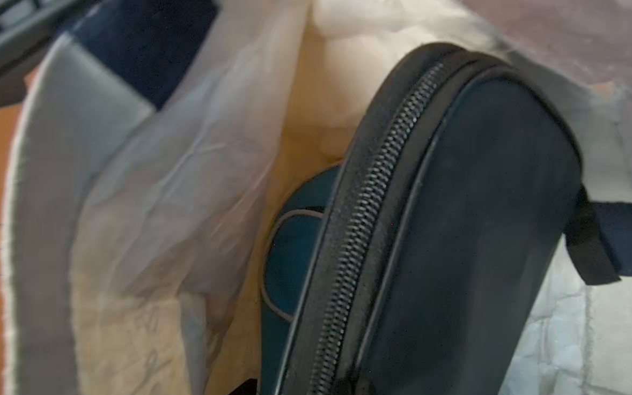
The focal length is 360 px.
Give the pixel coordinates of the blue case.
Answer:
[295,241]

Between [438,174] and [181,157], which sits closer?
[438,174]

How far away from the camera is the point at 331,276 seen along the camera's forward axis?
89mm

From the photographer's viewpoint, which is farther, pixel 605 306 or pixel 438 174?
pixel 605 306

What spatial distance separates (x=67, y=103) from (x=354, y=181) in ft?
0.248

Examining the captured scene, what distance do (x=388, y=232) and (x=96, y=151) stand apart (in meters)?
0.085

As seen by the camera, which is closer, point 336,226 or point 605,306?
point 336,226

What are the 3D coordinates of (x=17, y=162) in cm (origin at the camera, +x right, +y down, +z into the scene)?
(-7.1, -0.8, 9.5)

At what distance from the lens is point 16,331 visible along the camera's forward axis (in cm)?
9.6

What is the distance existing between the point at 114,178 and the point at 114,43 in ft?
0.123

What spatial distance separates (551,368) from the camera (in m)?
0.200

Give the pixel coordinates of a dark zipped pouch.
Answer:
[464, 213]

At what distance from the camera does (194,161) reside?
0.135m

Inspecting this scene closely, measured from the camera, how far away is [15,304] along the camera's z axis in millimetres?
96

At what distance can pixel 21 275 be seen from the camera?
98 millimetres

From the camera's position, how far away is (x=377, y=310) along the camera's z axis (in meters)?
0.090

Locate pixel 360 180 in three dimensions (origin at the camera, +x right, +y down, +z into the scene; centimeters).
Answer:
(1.2, -0.4, 9.2)

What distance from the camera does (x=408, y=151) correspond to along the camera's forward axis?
0.092m
